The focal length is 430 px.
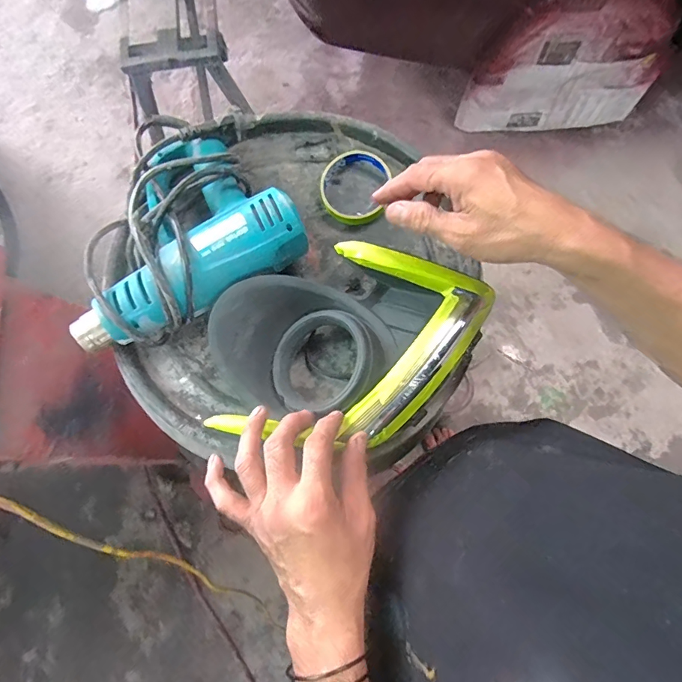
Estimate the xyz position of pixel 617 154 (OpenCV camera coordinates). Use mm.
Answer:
(974, -659, 1523)

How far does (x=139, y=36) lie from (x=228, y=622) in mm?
1984

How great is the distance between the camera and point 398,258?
40.7 cm

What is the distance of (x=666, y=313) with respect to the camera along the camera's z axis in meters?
0.33

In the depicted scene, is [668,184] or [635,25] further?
[668,184]

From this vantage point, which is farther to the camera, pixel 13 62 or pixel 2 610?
pixel 13 62

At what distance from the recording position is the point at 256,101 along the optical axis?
163.7 centimetres

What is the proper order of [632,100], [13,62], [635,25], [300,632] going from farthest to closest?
[13,62]
[632,100]
[635,25]
[300,632]

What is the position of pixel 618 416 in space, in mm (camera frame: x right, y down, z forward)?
(845, 229, 1313)

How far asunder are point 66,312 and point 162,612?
104.1 centimetres

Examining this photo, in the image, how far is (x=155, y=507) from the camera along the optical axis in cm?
132.5

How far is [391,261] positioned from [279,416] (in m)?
0.18

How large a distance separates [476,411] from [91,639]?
1304 mm

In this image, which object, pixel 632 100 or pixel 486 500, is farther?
pixel 632 100

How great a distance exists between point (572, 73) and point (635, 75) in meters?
0.20

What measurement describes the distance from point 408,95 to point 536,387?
111.2cm

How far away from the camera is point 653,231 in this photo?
1.46 m

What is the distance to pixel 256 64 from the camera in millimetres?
1601

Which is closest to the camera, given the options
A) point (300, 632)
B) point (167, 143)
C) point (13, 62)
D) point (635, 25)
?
point (300, 632)

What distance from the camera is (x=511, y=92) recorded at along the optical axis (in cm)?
136.8

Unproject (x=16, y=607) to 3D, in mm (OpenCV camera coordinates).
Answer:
(-925, 760, 1232)

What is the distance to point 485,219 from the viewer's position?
13.23 inches

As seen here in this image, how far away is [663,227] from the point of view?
145.0 cm
